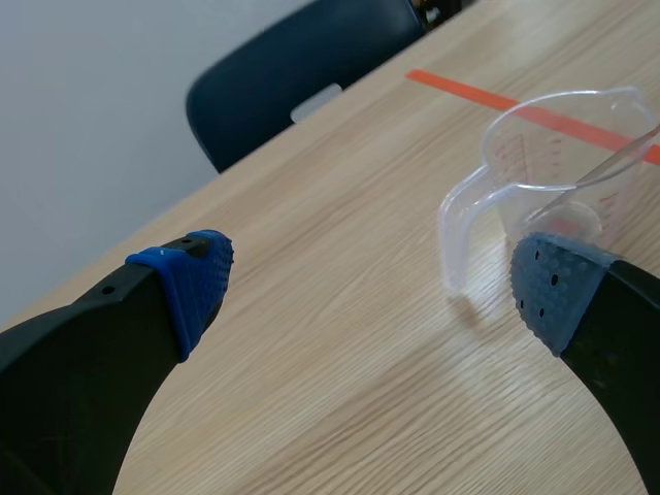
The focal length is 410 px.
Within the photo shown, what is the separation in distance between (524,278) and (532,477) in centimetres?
16.0

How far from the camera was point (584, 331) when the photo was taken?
90 mm

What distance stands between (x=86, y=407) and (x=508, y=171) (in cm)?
30.3

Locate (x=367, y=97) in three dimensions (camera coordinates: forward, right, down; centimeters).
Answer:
(54.6, 4.6, -21.3)

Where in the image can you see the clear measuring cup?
(558, 166)

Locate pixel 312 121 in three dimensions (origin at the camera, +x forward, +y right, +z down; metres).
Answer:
(0.562, -0.029, -0.186)

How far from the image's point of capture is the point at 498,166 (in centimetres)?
29.1

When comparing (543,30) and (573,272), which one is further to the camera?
(543,30)

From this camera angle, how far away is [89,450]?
0.07 meters

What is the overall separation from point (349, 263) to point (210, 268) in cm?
25.8

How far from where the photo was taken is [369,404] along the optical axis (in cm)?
27.1

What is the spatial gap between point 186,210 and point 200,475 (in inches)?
13.57

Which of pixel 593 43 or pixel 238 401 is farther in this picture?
pixel 593 43

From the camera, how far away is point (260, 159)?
54.7 cm

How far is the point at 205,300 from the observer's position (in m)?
0.11

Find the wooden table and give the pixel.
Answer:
(341, 341)

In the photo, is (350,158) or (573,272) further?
(350,158)

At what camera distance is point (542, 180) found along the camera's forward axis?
313 millimetres

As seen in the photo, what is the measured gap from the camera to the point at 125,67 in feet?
2.96
